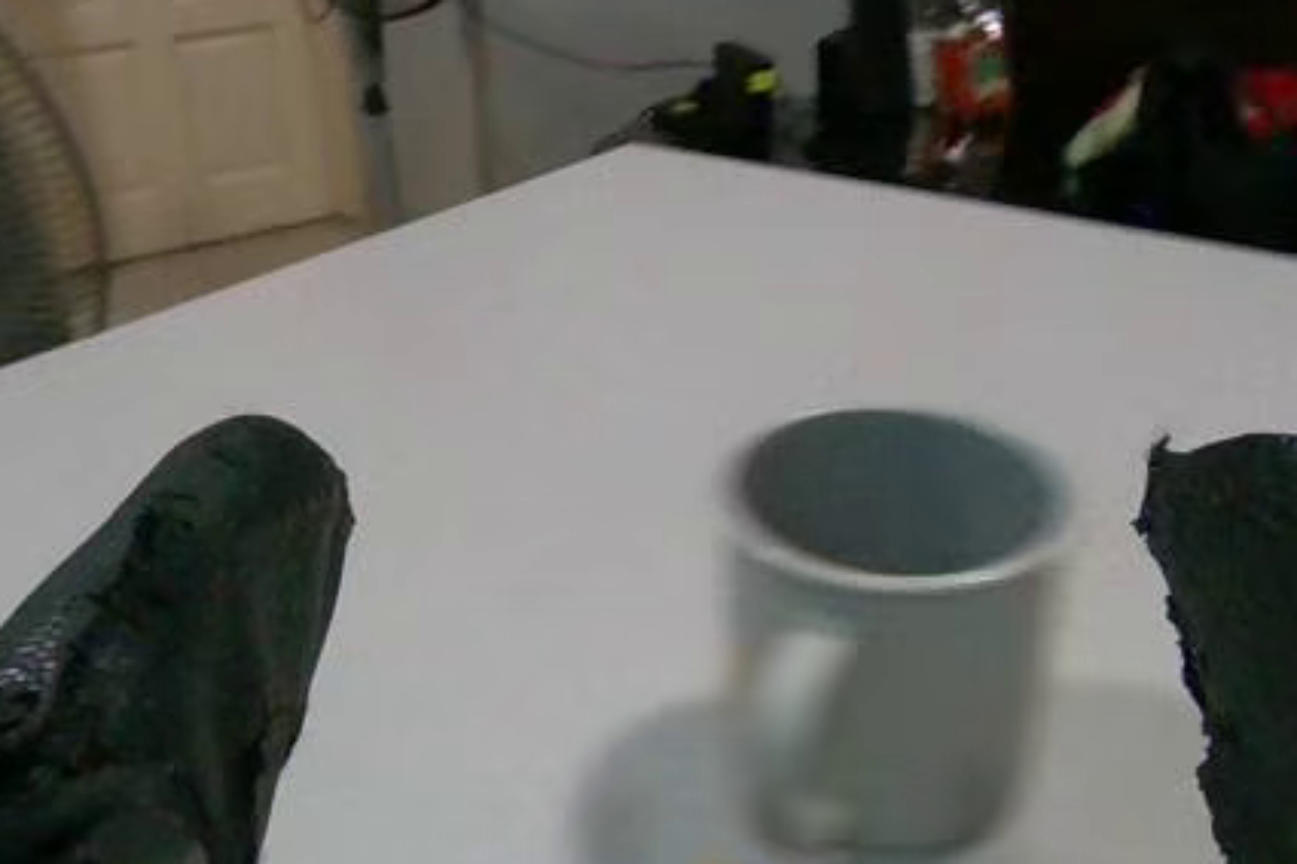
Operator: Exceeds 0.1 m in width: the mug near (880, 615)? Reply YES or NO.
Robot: NO
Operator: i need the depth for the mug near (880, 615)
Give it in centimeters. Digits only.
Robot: 26.2
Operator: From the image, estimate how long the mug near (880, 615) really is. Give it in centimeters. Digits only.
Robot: 10.8
